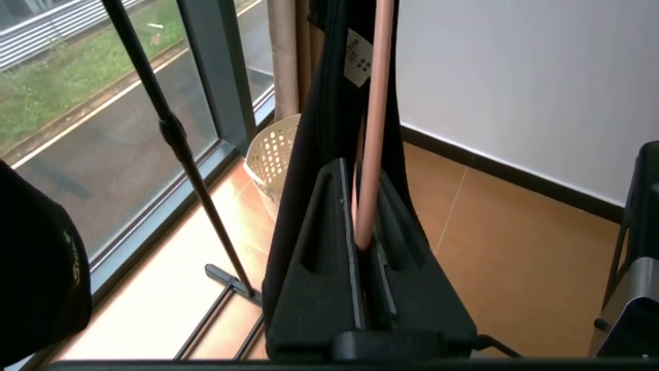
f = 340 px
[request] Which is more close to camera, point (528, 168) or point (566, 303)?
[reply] Weighing point (528, 168) against point (566, 303) for camera distance, the nearer is point (566, 303).
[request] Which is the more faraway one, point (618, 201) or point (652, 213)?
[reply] Ranking point (618, 201) and point (652, 213) by depth, the farther comes out as point (618, 201).
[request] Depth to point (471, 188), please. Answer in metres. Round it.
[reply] The picture puts point (471, 188) at a depth of 1.5 m.
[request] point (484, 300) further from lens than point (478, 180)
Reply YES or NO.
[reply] NO
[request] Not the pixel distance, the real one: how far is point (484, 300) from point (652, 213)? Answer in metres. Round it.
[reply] Taking depth into account, point (484, 300) and point (652, 213) are 0.9 m apart.
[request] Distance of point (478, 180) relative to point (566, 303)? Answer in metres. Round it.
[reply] From point (566, 303) to point (478, 180) it is 0.6 m.
